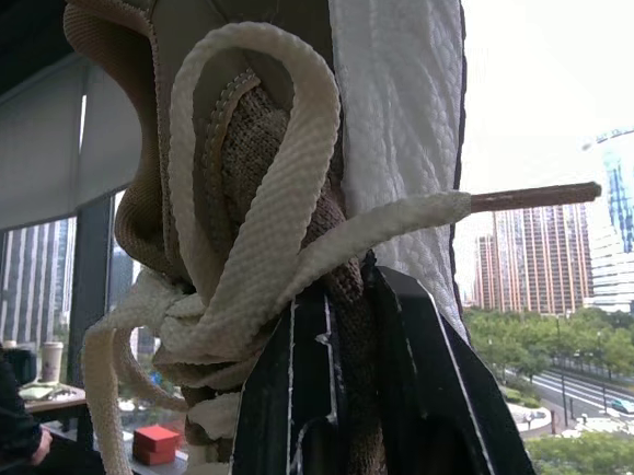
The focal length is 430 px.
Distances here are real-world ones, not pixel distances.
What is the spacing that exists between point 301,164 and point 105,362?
0.078m

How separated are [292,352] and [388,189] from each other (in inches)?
2.04

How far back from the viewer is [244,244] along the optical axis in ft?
0.257

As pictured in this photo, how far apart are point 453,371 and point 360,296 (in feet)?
0.071

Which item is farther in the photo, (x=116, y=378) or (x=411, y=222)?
(x=116, y=378)

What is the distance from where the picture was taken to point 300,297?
75 mm

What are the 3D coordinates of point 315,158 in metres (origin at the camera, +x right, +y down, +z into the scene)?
(0.000, -0.014, 0.077)

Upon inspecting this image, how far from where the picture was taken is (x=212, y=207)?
0.295 ft

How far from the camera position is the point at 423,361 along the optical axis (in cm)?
6.6

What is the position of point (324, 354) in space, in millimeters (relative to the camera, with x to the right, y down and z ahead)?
(1, 18, 66)

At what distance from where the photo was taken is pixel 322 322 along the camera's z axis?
0.070 meters

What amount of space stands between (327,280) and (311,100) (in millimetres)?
33

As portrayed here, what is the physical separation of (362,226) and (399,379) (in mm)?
26

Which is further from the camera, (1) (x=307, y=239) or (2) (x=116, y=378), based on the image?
(2) (x=116, y=378)

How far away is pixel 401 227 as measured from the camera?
0.076 metres

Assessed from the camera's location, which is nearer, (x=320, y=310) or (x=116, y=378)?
(x=320, y=310)

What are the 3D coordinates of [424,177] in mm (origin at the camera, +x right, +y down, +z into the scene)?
(32, -17, 127)

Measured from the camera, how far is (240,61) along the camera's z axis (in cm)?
8.7

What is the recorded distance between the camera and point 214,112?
0.087 m

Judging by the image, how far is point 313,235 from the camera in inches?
3.22

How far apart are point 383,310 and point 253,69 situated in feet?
0.179
